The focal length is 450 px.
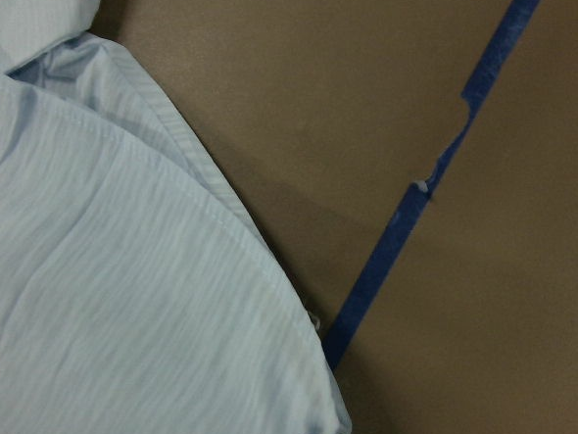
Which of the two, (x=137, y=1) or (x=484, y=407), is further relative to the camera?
(x=137, y=1)

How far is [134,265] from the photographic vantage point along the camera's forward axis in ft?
0.673

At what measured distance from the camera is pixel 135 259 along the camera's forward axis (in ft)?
0.674

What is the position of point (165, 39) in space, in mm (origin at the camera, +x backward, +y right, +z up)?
(-217, -60, 85)

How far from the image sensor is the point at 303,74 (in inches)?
8.12

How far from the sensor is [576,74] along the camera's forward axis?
19.0 centimetres

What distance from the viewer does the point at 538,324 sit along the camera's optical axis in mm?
184

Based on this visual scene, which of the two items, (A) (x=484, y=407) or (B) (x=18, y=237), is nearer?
(A) (x=484, y=407)

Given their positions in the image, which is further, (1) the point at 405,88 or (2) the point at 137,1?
(2) the point at 137,1

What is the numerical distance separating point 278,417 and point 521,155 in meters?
0.147

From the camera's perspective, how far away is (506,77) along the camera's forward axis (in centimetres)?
19.4

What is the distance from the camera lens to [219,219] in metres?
0.201

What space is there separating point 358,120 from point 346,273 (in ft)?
0.223

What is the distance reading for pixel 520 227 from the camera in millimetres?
188

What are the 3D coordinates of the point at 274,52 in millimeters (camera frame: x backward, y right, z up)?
(-209, -7, 76)

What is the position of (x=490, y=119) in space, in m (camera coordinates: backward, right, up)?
(-0.193, 0.085, 0.042)

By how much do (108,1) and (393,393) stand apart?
0.743ft

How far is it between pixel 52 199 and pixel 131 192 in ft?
0.129

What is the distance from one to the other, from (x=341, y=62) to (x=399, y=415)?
155mm

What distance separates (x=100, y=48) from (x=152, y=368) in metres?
0.149

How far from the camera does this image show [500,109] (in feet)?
0.633
